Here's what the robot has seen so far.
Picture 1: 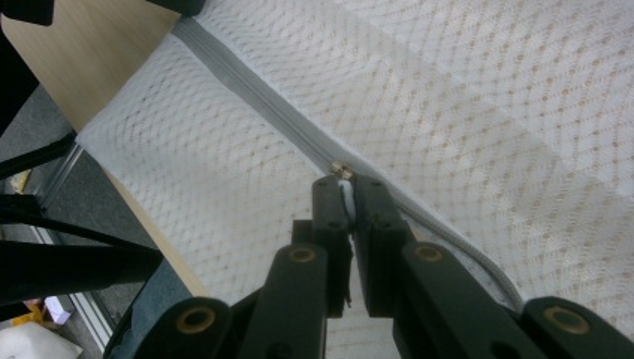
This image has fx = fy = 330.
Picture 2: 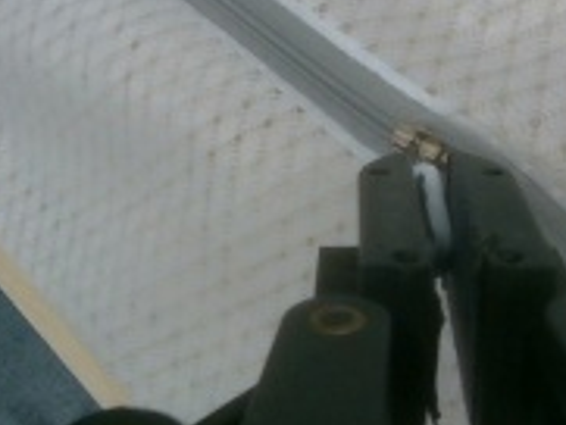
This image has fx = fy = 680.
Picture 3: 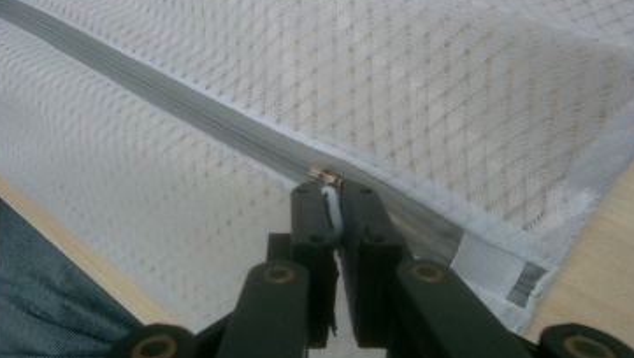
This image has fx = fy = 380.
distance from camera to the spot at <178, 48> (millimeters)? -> 192mm.
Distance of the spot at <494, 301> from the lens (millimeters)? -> 117mm.
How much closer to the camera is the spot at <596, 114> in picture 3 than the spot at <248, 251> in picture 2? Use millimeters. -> 55mm.
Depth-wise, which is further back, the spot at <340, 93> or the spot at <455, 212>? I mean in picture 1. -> The spot at <340, 93>.
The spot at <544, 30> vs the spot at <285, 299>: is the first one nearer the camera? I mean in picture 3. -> No.
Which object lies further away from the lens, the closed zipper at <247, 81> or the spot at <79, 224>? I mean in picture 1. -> The spot at <79, 224>.
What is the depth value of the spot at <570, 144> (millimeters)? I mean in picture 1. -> 123mm.
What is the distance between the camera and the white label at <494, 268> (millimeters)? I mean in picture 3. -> 118mm.
